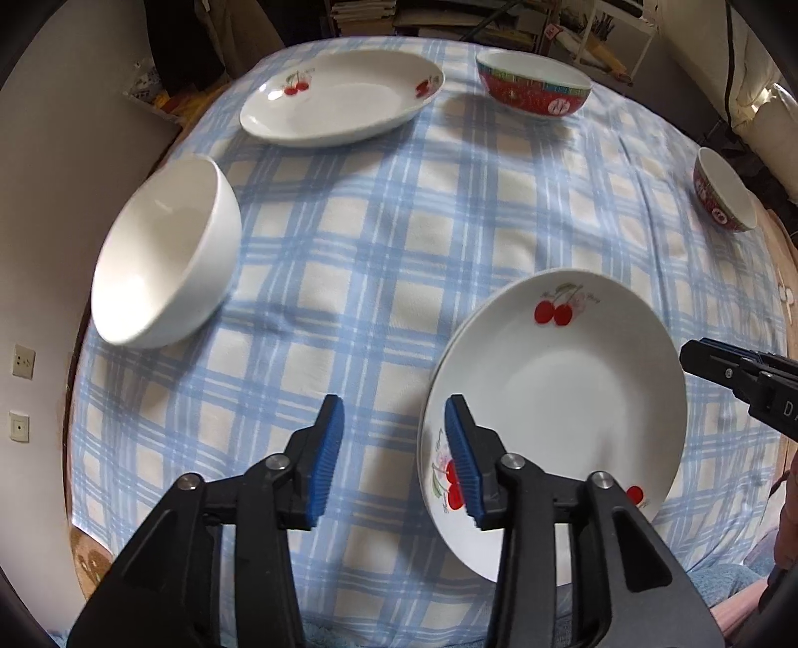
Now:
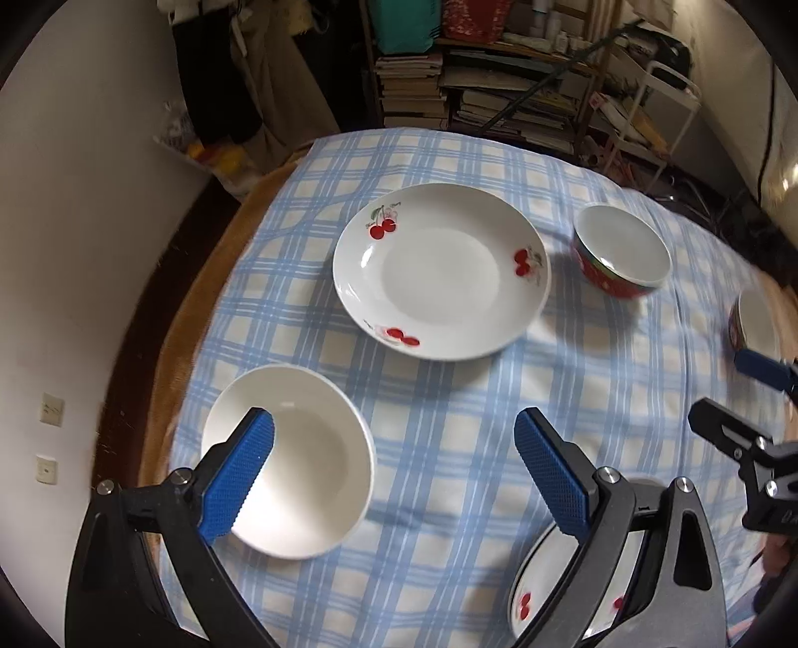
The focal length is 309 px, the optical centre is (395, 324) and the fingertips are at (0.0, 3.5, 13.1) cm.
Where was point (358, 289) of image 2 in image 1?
[261, 118]
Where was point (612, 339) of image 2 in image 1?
[533, 147]
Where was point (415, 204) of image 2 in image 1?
[329, 69]
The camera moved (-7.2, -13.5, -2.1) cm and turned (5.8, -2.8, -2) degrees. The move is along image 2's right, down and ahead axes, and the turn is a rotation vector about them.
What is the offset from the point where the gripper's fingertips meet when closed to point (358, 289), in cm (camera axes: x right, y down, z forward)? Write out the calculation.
Match in image 1: (261, 118)
Lens distortion: too large to triangulate
Depth by eye ≈ 26.1 cm
Right of the camera = (x − centre x) × depth ÷ focal length = (358 − 395) × 26.1 ÷ 309 = -3.1 cm
Down from the camera = (y − centre y) × depth ÷ focal length = (289 − 324) × 26.1 ÷ 309 = -3.0 cm
Offset = (right, down, depth) − fingertips = (-3.1, -3.0, 26.1) − (0.0, 3.5, 13.1) = (-3.1, -6.5, 13.0) cm
Between the fingers? no
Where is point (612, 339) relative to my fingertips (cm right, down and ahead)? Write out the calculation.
Match in image 1: (533, 147)
Lens distortion: too large to triangulate
Depth by eye ≈ 23.6 cm
Right of the camera ≈ 20.3 cm
Down from the camera ≈ 1.4 cm
Offset = (right, down, depth) − fingertips = (20.3, 1.4, 23.6) − (0.0, 3.5, 13.1) = (20.3, -2.1, 10.5) cm
Between the fingers? no
